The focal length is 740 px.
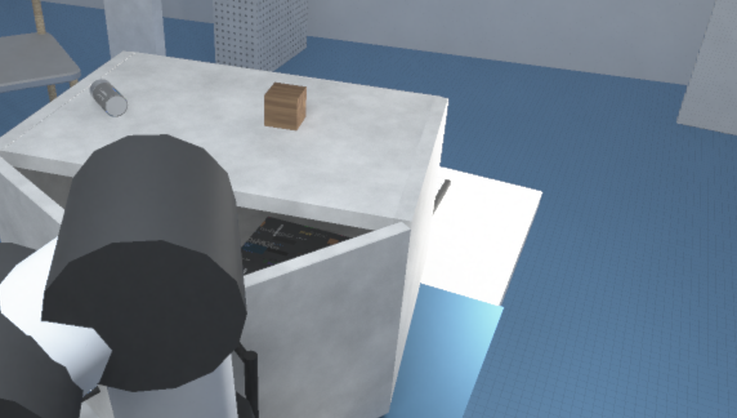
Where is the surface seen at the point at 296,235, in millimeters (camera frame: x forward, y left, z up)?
(1013, 98, -36)

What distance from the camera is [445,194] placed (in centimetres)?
119.0

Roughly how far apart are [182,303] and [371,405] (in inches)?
17.28

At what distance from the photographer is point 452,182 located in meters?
1.233

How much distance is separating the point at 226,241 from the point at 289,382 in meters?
0.314

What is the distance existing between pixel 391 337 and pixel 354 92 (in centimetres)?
33.0

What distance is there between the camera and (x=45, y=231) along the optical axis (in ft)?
2.203

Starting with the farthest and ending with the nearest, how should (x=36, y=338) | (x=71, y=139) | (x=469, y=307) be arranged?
(x=469, y=307) > (x=71, y=139) > (x=36, y=338)

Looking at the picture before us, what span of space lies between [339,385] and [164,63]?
48.8 cm

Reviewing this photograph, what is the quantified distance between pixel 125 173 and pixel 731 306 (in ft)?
7.552

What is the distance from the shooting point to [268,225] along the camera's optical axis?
1.030 meters

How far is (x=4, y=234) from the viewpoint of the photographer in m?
0.766

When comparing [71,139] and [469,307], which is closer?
[71,139]

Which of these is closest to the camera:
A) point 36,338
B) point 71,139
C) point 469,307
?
point 36,338

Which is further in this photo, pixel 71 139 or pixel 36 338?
pixel 71 139

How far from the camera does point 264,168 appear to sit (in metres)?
0.742

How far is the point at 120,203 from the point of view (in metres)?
0.376

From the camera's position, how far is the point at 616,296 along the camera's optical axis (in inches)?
90.77

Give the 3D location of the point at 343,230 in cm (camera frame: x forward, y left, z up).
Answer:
(105.3, 3.6, -3.0)

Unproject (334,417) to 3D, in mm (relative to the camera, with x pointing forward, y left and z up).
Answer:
(743, 34, -210)

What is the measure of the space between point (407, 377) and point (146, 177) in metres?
0.524

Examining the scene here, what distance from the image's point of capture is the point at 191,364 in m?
0.398
